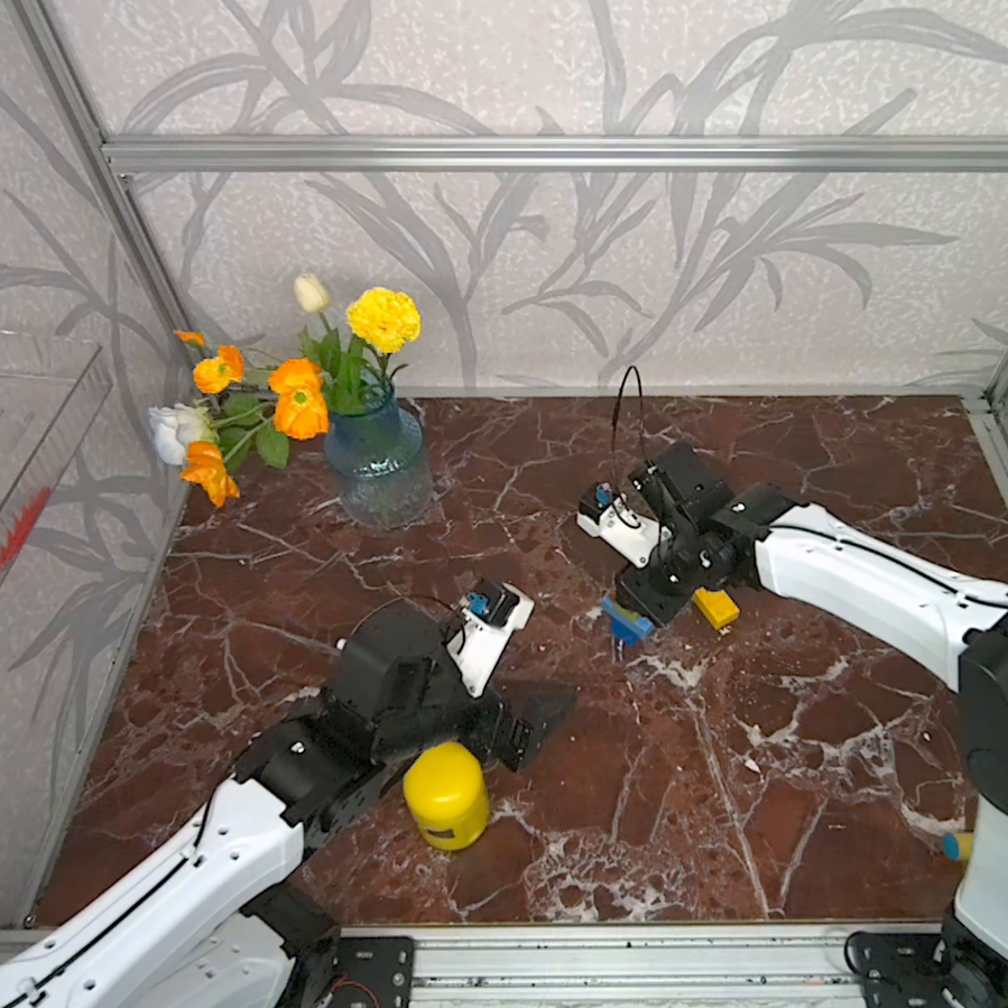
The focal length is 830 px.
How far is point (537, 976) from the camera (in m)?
0.766
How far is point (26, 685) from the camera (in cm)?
86.5
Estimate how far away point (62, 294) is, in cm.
92.3
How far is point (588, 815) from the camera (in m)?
0.855
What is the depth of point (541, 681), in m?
0.948
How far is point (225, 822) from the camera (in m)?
0.528
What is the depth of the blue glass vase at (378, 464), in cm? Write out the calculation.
Edges: (334, 477), (423, 452)
True size: about 11.1 cm
Size in pixels = sqrt((423 - 334)^2 + (477 - 452)^2) = 92 px
Depth = focal length * true size / size in pixels = 830 * 11.1 / 92 = 100.1 cm
